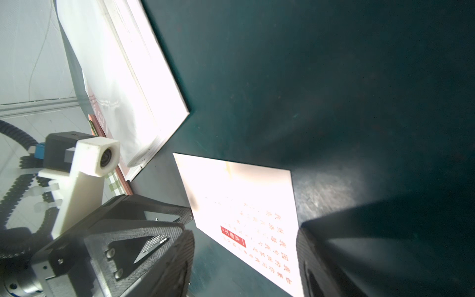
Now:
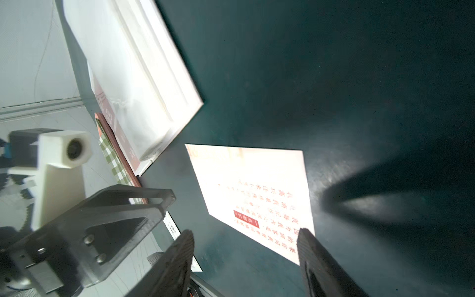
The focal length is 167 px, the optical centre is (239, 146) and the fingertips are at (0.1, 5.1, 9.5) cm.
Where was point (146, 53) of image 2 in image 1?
[134, 58]
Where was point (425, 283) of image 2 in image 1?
out of view
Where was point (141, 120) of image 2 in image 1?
[130, 125]
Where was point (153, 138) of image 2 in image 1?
[141, 145]
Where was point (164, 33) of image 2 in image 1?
[151, 38]
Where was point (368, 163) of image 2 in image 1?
[357, 190]
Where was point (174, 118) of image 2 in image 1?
[161, 126]
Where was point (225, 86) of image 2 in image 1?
[211, 96]
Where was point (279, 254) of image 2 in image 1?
[265, 277]
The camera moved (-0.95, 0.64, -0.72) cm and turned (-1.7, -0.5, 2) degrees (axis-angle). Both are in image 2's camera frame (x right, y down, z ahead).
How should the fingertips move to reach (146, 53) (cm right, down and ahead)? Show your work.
In image 1: (134, 58)
Lens distortion: small
Without the rotation = (134, 58) rotated by (1.7, 0.5, -2) degrees = (131, 56)
Shift in x = 131 - 146 = -15 px
Pixels from centre = 131 - 239 = -108 px
Depth = (focal length * move right - pixels from centre * move ahead) / shift = (167 * (-0.95) - (-108) * (-0.72)) / (-15) = (-158.65 - 77.76) / (-15) = -236.41 / (-15) = 15.8 cm
Right of the camera ≈ -8.9 cm
Down from the camera ≈ -8.2 cm
From the fingertips = (right, down, depth) - fingertips = (-8.9, -8.2, 15.8) - (0.1, 5.1, 9.5) = (-9.0, -13.3, 6.3) cm
Between the fingers? no
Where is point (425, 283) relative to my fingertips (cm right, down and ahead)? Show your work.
In image 1: out of view, so can't triangulate
Depth ≈ 8.2 cm
Right of the camera ≈ 9.1 cm
Down from the camera ≈ 6.3 cm
From the fingertips = (right, down, depth) - fingertips = (9.1, 6.3, 8.2) - (0.1, 5.1, 9.5) = (9.0, 1.2, -1.3) cm
Between the fingers? no
